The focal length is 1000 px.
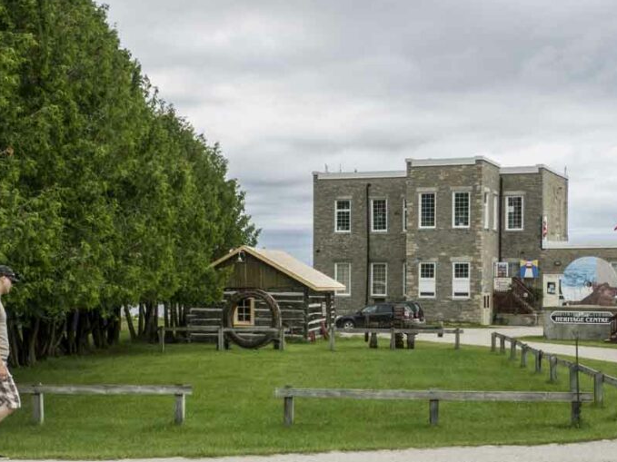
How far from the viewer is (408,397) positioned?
14636mm

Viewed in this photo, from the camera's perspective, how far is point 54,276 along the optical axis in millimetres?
18578

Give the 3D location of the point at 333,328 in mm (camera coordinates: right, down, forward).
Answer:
(775, 3064, 31501)

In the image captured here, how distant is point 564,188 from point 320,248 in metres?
15.8

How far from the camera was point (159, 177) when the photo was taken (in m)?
23.9

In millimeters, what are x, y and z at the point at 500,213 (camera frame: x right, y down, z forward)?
(11169, -1006, 57904)

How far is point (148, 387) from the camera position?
594 inches

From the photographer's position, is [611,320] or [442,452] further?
[611,320]

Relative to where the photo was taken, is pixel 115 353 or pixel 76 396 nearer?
pixel 76 396

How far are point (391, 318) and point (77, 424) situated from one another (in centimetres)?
3101

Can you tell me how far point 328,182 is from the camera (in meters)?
61.3

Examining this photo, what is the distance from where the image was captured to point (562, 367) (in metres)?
24.7

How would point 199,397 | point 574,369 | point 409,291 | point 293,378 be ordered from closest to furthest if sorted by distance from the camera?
point 574,369 → point 199,397 → point 293,378 → point 409,291

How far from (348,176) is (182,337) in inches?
957

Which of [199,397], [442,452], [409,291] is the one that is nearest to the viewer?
[442,452]

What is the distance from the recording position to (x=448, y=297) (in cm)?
5539

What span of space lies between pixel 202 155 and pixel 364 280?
74.0 feet

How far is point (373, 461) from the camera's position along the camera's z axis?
11.7m

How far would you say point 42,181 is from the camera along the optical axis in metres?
18.4

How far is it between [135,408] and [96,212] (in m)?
4.35

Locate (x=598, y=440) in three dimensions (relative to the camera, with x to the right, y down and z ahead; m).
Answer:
(3.91, 2.83, 13.35)

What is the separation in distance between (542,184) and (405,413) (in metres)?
42.0
